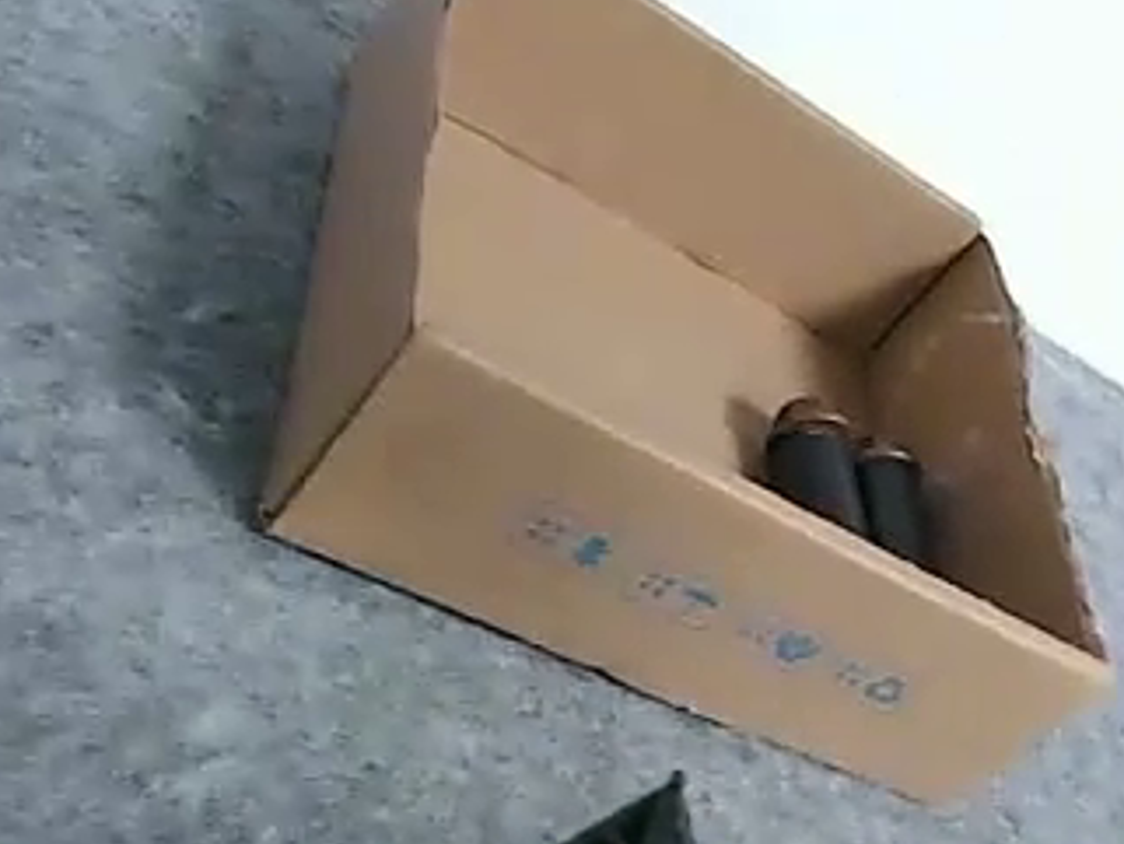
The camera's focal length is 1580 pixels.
### how wide would u say the box is
Give it in centimetres.
16.2 cm.

### What's the z-distance of the box from the camera? Give it in centimetres.
25.1 cm.

